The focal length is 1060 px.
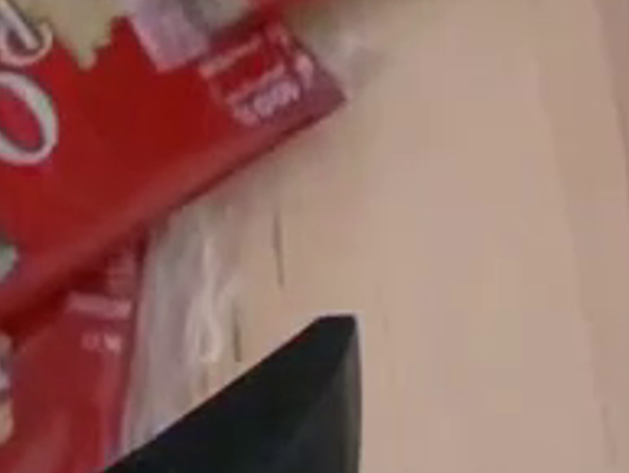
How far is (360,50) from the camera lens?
241mm

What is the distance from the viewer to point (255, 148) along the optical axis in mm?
211

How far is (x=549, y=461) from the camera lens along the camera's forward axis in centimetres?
23.1

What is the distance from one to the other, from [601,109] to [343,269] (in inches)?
3.27

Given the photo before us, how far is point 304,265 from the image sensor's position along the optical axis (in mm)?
225

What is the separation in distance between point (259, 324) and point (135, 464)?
0.469ft

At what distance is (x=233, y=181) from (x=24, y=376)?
0.059 m

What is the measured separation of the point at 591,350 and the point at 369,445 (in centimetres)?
5.9

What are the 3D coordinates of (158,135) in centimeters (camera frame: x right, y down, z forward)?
(-2.8, -1.9, 20.4)

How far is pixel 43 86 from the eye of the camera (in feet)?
0.652

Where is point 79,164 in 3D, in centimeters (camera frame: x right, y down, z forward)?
(-4.1, -1.3, 19.6)

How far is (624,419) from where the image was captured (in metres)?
0.240

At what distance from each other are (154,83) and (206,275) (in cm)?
3.9

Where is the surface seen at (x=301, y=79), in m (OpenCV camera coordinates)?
(-0.002, -0.032, 0.220)

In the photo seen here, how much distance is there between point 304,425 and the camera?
0.265 ft

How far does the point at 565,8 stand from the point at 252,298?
0.373 ft

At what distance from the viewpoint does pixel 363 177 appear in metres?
0.234

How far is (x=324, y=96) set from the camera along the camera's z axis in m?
0.221
